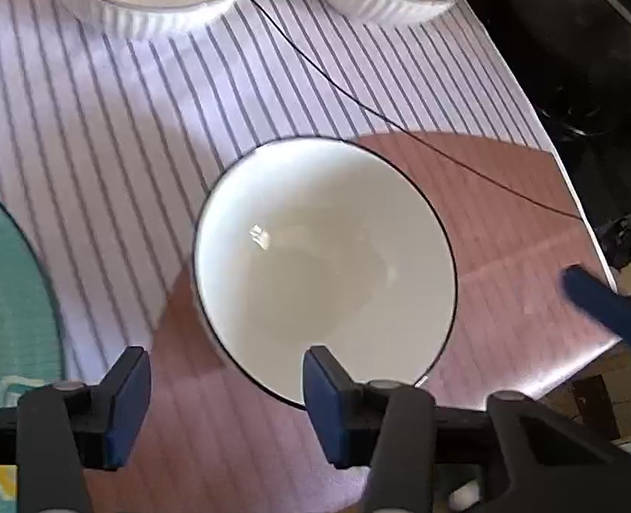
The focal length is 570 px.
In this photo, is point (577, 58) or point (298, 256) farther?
point (577, 58)

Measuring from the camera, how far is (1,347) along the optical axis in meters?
0.195

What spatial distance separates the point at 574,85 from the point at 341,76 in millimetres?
210

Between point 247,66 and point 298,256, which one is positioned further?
point 247,66

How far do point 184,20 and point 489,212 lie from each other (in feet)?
0.712

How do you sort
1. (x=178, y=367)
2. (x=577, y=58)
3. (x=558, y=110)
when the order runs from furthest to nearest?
1. (x=558, y=110)
2. (x=577, y=58)
3. (x=178, y=367)

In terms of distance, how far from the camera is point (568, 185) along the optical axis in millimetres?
391

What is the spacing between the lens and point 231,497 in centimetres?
23.9

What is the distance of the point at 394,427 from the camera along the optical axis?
0.088 meters

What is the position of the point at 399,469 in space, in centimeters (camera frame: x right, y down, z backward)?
(1.2, 2.9, -7.5)

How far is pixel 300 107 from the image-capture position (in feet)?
1.055

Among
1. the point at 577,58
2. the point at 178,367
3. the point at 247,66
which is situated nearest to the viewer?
the point at 178,367

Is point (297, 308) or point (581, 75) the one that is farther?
point (581, 75)

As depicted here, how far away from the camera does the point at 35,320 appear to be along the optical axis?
19.3 cm

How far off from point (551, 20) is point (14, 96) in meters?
0.374

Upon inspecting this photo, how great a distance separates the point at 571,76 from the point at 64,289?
0.395 metres

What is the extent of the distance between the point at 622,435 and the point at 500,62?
43.96 inches

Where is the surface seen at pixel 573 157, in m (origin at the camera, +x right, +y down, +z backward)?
(0.243, -0.087, -0.487)

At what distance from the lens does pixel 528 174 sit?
378 mm

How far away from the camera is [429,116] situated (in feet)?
1.180

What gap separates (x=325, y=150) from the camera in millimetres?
246

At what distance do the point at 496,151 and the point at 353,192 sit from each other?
161mm

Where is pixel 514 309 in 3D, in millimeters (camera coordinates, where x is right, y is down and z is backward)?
(123, 33, -335)
